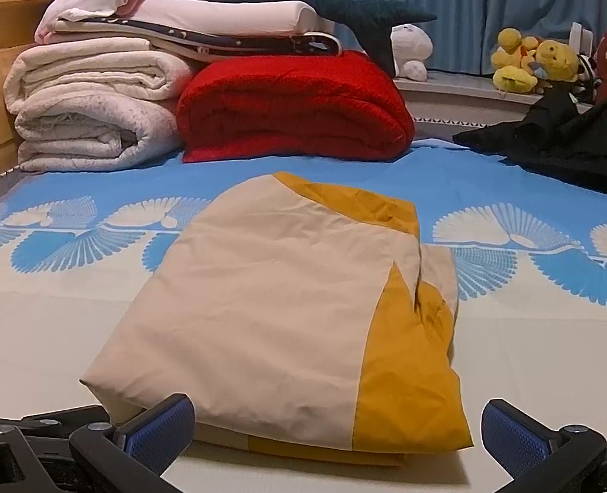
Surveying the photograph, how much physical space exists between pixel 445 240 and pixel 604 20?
6.471ft

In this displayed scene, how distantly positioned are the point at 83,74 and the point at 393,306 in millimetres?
1141

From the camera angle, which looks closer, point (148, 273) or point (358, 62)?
point (148, 273)

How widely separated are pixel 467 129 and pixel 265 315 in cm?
129.0

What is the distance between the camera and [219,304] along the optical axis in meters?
0.392

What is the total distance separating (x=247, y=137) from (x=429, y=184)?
0.471m

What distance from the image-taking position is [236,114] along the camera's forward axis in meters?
1.056

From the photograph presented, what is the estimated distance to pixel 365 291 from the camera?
41.7 centimetres

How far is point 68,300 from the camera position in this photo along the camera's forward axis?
55.8 centimetres

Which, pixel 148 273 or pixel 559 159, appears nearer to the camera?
pixel 148 273

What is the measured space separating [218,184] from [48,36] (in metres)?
0.811

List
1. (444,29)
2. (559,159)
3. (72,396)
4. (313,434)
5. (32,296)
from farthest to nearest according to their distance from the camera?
1. (444,29)
2. (559,159)
3. (32,296)
4. (72,396)
5. (313,434)

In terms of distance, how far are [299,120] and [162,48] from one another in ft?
1.487

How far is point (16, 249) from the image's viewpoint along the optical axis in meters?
0.725

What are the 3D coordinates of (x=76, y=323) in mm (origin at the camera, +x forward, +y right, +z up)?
(509, -294, -91)

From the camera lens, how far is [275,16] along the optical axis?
1.035m

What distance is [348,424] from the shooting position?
291mm

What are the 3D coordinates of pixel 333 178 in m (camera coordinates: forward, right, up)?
(0.953, 0.065, 0.149)

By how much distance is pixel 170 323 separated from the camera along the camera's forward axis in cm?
36.8

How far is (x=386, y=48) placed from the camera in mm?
1149

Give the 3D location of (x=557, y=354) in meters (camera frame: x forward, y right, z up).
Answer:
(0.416, 0.278, -0.114)

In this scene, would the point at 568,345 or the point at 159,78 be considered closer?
the point at 568,345

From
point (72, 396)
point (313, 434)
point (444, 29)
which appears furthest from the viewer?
point (444, 29)
